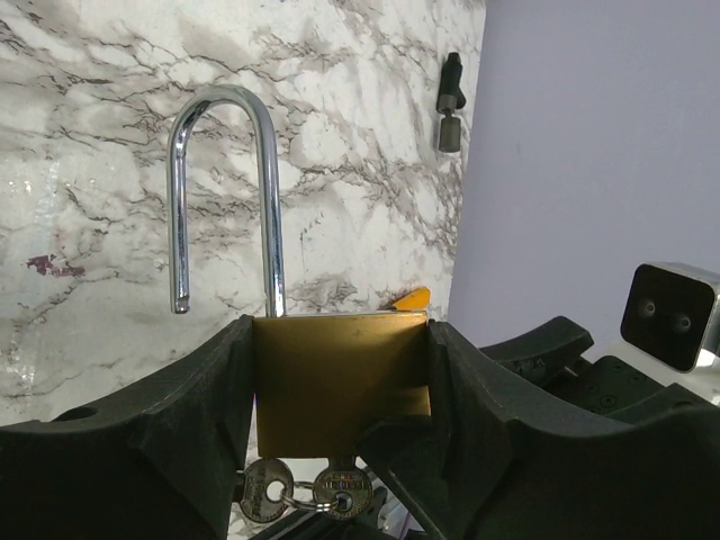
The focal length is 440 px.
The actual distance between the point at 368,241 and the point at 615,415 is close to 331 mm.
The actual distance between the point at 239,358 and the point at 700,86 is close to 743 mm.
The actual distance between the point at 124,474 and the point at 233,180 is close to 261 mm.
